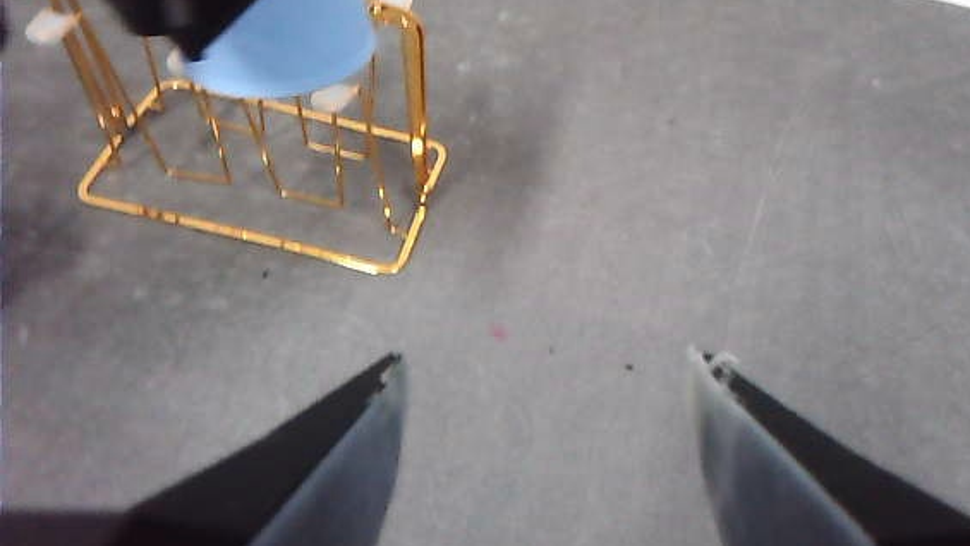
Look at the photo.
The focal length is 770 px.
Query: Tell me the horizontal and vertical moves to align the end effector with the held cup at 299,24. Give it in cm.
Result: left by 11.0 cm and up by 3.2 cm
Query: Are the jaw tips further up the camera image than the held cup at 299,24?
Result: no
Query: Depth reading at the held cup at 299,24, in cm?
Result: 32.6 cm
